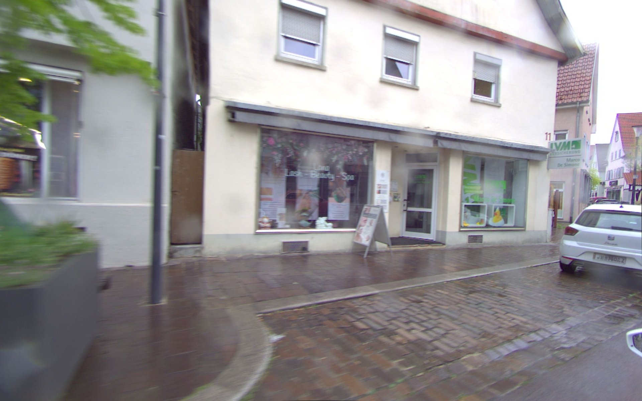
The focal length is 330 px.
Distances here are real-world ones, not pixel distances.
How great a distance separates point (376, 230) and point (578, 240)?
13.1ft

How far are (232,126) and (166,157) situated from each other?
1.39 metres

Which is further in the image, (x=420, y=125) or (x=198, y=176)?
(x=420, y=125)

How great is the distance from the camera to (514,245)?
1026cm

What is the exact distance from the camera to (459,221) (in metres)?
9.46

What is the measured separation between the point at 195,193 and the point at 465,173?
7638 millimetres

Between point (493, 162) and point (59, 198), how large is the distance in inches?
431

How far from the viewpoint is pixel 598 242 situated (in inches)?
243

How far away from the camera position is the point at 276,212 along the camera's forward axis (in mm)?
7357

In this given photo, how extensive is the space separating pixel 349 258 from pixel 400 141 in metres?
3.29

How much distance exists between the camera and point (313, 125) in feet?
23.6

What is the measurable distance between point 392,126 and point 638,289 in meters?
5.45

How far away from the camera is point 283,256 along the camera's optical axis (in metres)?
7.14

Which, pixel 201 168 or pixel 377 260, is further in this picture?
pixel 377 260

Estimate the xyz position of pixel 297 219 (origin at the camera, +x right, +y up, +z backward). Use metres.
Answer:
(-0.59, -0.36, -7.49)

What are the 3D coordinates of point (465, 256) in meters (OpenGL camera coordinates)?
(4.08, -1.48, -9.45)

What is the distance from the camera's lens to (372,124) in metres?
7.80

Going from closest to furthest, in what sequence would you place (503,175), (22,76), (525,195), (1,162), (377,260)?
1. (22,76)
2. (1,162)
3. (377,260)
4. (525,195)
5. (503,175)

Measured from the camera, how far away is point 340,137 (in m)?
7.74

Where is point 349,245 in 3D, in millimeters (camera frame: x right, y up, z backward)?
(630, -989, -7882)

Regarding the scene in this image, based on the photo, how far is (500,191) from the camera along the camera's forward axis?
10812 millimetres

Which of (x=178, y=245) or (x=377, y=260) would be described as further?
(x=377, y=260)

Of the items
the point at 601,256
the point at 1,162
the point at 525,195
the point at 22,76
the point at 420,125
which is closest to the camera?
the point at 22,76
